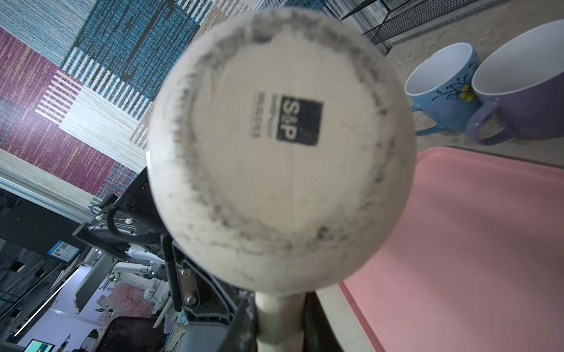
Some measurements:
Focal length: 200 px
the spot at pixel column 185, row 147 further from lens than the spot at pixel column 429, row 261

Nope.

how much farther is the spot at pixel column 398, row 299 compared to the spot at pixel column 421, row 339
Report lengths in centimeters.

3.8 cm.

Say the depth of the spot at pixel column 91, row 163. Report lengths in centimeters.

61.0 cm.

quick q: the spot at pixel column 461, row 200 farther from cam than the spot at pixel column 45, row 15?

Nope.

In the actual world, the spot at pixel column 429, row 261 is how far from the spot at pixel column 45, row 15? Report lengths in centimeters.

94.9 cm.

